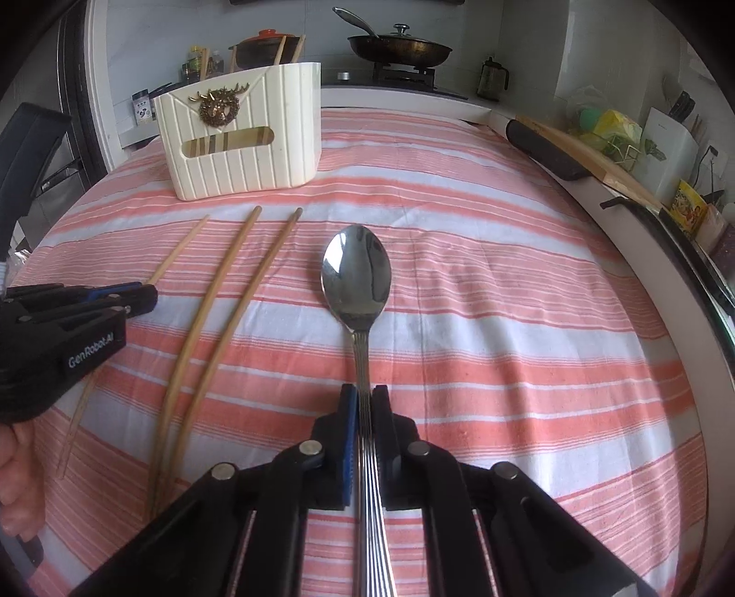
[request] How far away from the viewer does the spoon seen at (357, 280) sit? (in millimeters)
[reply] approx. 159 mm
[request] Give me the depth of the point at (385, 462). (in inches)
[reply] approx. 2.8 in
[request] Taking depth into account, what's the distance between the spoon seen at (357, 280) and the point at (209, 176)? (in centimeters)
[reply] approx. 20.0 cm
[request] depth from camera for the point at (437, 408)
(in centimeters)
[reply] approx. 12.5 cm
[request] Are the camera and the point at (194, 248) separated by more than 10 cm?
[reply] yes
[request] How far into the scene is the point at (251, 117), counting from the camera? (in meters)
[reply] approx. 0.185 m
